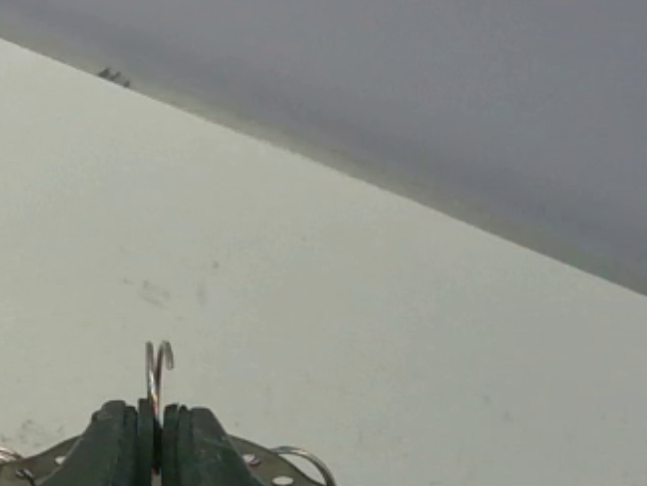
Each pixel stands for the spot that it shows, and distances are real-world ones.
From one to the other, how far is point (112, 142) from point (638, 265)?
43.7cm

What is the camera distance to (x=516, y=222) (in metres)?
0.753

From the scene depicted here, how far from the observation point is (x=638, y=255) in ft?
2.442

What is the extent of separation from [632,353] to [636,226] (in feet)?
0.380

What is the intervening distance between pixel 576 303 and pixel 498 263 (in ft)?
0.208

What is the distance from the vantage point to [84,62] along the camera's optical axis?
2.611 ft

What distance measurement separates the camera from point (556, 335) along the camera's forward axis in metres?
0.662

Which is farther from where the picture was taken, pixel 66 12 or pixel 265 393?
pixel 66 12

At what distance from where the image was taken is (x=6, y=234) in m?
0.610

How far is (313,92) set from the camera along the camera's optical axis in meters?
0.761

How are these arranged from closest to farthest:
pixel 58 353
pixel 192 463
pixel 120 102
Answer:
pixel 192 463
pixel 58 353
pixel 120 102

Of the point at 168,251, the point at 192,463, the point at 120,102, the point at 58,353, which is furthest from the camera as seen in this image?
the point at 120,102

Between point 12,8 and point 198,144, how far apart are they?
250 millimetres

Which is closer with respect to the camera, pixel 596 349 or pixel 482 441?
pixel 482 441

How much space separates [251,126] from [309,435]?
325 millimetres

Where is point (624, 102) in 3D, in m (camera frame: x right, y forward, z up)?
(0.210, 0.674, 0.099)

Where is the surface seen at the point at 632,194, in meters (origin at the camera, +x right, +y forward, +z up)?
(0.231, 0.716, 0.035)

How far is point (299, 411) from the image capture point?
0.556 metres

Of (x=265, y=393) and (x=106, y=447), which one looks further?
(x=265, y=393)

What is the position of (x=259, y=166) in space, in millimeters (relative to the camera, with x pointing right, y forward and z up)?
(-55, 730, 63)

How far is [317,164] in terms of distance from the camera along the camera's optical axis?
74.9 centimetres

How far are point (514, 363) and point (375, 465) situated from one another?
145 mm

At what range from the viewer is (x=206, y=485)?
10.5cm
